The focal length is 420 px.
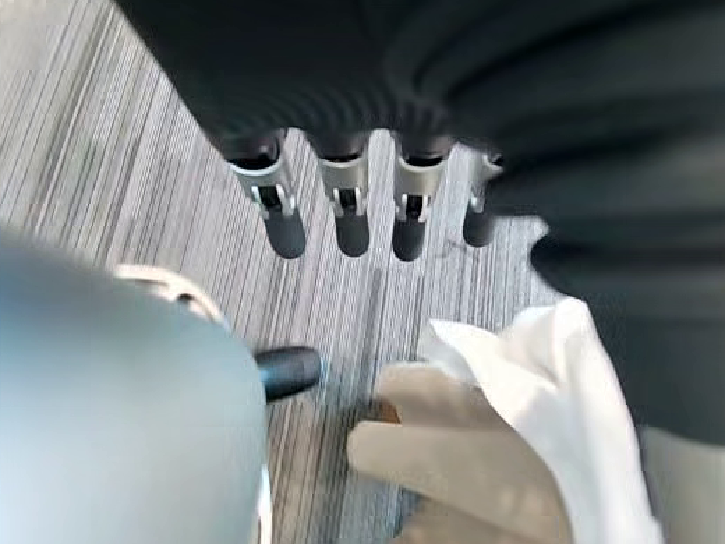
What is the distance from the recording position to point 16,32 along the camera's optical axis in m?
0.579

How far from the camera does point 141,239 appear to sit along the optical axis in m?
0.563

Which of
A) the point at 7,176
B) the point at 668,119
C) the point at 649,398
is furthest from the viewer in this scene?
the point at 7,176

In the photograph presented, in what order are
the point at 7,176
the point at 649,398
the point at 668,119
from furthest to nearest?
the point at 7,176 → the point at 649,398 → the point at 668,119

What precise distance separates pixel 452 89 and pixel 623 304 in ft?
0.146

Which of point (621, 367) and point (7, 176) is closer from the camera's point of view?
point (621, 367)

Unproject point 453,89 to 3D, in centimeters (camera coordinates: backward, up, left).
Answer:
(-6.6, 2.8, -1.4)

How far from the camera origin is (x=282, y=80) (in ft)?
0.255

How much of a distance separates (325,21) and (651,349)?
74mm

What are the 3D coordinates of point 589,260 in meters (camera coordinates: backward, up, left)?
(-0.070, 0.002, -0.038)

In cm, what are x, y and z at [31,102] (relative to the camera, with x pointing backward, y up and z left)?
(-56.7, 22.1, 43.4)

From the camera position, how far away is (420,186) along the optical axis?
5.89 inches

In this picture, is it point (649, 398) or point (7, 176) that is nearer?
point (649, 398)

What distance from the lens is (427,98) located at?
0.235 ft

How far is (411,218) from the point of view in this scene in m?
0.169

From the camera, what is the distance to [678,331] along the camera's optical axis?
2.58 inches

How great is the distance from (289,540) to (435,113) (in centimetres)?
62.2

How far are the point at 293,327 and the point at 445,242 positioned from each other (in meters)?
0.267

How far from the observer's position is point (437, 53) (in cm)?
6.1

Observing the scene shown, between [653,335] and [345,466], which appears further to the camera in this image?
[345,466]

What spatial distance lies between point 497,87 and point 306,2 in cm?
2.9

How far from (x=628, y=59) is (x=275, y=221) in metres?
0.122

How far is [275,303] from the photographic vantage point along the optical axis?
1.926 feet
